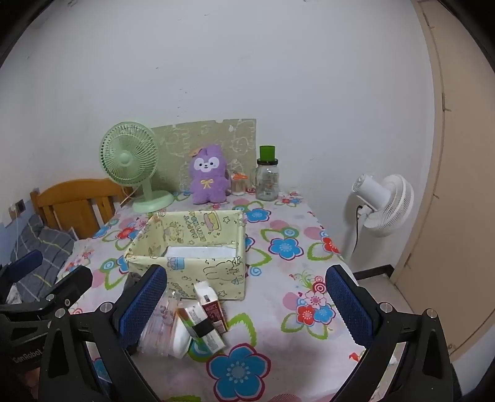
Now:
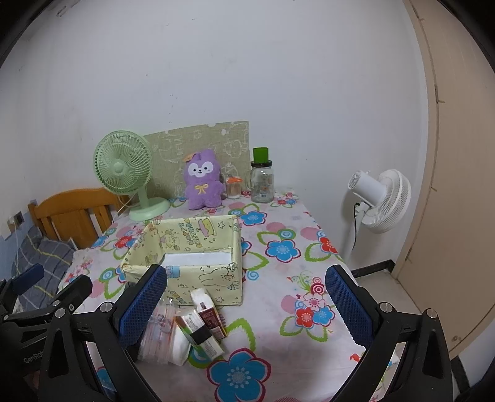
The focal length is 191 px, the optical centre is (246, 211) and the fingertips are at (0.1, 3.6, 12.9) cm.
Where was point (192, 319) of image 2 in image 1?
[195, 312]
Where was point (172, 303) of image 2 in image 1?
[174, 295]
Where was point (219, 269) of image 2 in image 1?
[224, 263]
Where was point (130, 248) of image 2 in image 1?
[134, 239]
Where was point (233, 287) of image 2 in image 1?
[237, 282]
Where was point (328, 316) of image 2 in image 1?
[329, 315]
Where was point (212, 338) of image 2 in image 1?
[214, 331]
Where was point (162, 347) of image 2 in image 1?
[163, 339]
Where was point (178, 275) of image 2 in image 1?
[183, 267]
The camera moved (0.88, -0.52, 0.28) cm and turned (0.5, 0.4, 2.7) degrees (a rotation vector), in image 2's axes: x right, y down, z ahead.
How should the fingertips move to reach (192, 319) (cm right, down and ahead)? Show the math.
In image 1: (195, 312)
Lens distortion: too large to triangulate
Depth by eye ~ 19.7 cm
Right of the camera ~ -6.5 cm
Down from the camera ~ 13.0 cm
Offset = (right, down, depth) - fingertips = (-6.5, 13.0, 19.7) - (0.1, 3.6, 12.9) = (-6.6, 9.4, 6.8) cm
Would closing now pinch that exact spot? no
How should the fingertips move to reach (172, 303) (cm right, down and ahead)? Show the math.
In image 1: (174, 295)
Lens distortion: too large to triangulate
Depth by eye ~ 28.9 cm
Right of the camera ~ -12.8 cm
Down from the camera ~ 16.0 cm
Offset = (right, down, depth) - fingertips = (-12.8, 16.0, 28.9) - (0.1, 3.6, 12.9) = (-12.9, 12.4, 16.0) cm
Would closing now pinch that exact spot? no
